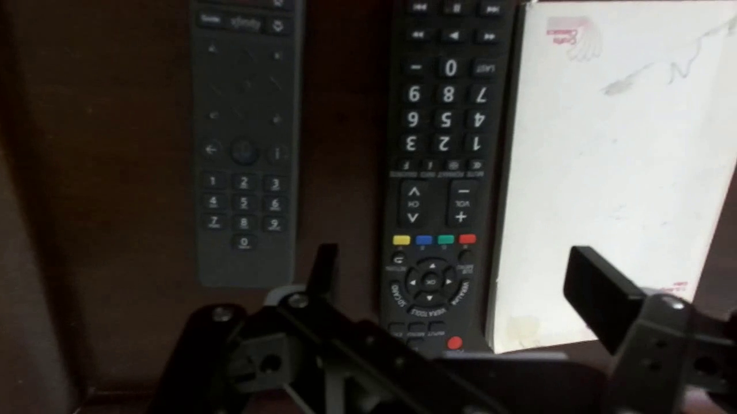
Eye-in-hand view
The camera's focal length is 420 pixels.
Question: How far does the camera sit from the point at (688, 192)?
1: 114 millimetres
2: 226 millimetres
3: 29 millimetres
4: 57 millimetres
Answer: 2: 226 millimetres

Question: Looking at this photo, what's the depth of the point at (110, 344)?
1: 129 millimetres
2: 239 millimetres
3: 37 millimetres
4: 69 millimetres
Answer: 2: 239 millimetres

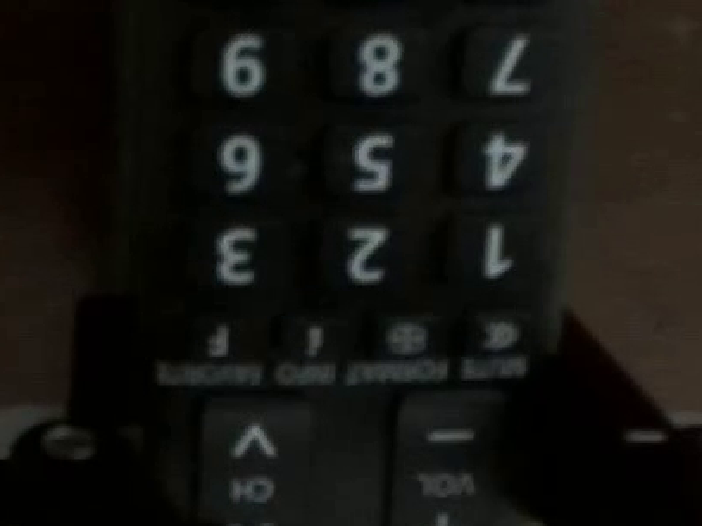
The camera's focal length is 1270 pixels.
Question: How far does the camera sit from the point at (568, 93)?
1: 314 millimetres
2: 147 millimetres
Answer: 2: 147 millimetres

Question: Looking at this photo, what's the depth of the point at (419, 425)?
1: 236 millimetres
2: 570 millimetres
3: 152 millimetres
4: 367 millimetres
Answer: 3: 152 millimetres

